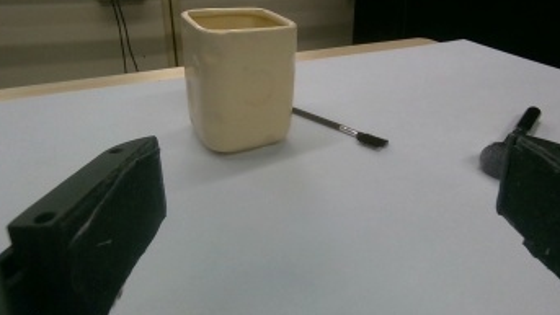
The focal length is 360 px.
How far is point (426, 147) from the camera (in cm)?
34.1
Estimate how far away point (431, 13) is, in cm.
135.2
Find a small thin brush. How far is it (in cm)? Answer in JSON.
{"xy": [368, 139], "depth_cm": 34.0}
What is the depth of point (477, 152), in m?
0.339
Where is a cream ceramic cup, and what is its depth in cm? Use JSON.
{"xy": [239, 39], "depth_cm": 26.0}
